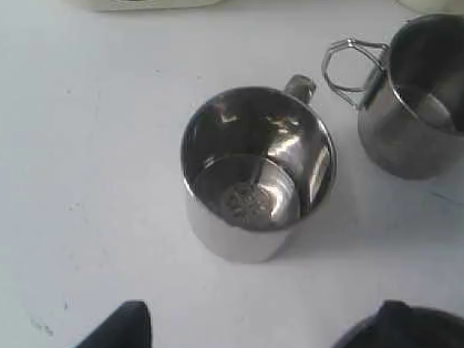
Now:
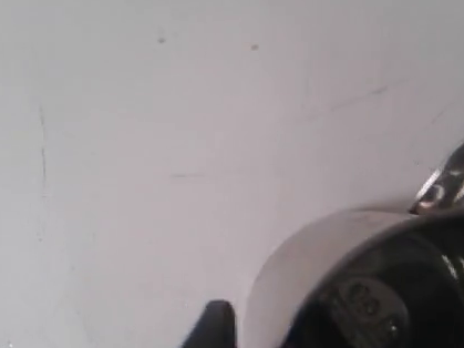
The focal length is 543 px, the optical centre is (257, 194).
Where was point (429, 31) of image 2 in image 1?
[278, 86]
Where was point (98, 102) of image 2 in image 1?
[125, 99]
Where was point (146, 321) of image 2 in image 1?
[133, 191]
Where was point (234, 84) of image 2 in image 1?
[187, 98]
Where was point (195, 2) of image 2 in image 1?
[173, 65]
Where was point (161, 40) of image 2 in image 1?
[156, 78]
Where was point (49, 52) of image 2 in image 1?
[107, 78]
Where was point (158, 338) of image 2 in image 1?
[137, 199]
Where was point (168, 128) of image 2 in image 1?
[155, 112]
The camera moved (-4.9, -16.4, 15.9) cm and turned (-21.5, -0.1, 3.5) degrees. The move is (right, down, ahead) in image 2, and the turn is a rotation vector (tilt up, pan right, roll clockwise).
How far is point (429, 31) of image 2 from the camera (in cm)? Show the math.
In image 1: (278, 86)
Lens distortion: small
Corrected for the turn = (278, 86) rotated by (21.5, 0.1, -3.5) degrees = (268, -157)
Parallax in y = -157 - 31 = -188 px
Pixels from centre = -157 - 194 = -351 px
Depth = (focal length · move down - pixels from centre · move ahead) / parallax = (543 · (-16.4) - (-351) · 15.9) / (-188) = (-8905.2 - (-5580.9)) / (-188) = -3324.3 / (-188) = 17.7 cm
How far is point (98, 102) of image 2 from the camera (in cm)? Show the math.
In image 1: (125, 99)
Lens distortion: small
Corrected for the turn = (125, 99) rotated by (21.5, 0.1, -3.5) degrees = (93, -127)
Parallax in y = -127 - 102 = -229 px
Pixels from centre = -127 - 194 = -321 px
Depth = (focal length · move down - pixels from centre · move ahead) / parallax = (543 · (-16.4) - (-321) · 15.9) / (-229) = (-8905.2 - (-5103.9)) / (-229) = -3801.3 / (-229) = 16.6 cm
